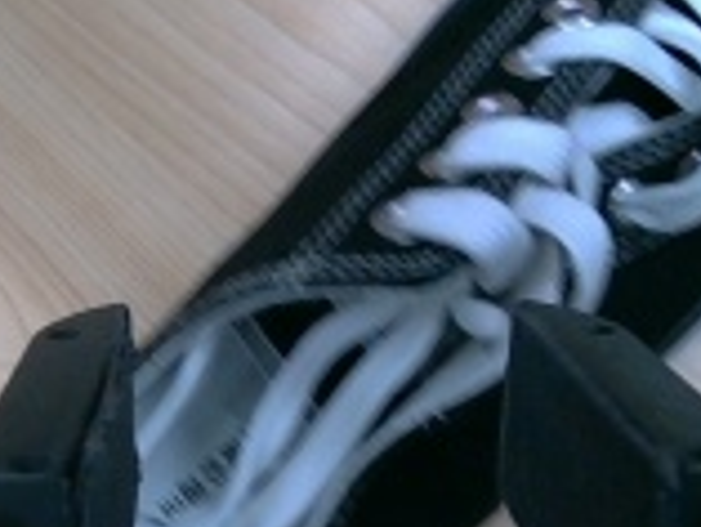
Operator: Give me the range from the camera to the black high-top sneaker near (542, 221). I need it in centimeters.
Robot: 18.8
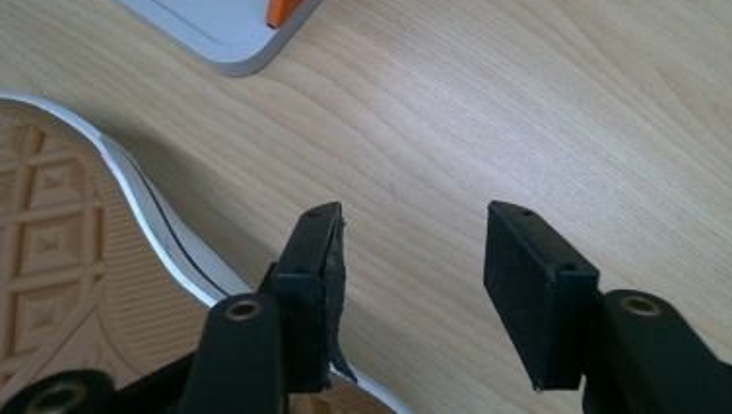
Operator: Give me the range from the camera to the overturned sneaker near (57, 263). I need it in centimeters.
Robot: 13.6
